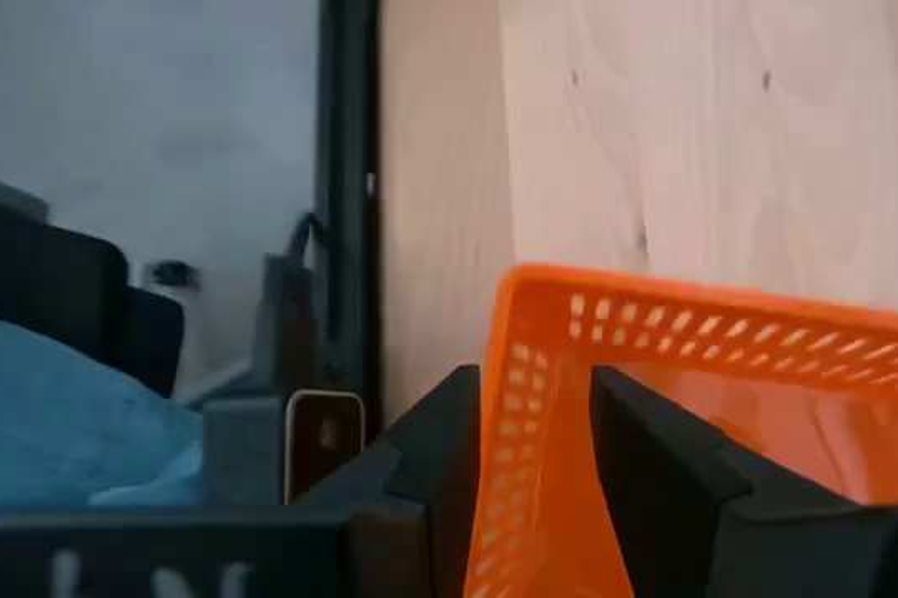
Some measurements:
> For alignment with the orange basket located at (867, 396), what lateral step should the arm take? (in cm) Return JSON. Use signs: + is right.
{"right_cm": 11.2}
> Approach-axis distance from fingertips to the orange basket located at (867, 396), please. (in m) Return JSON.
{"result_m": 0.057}
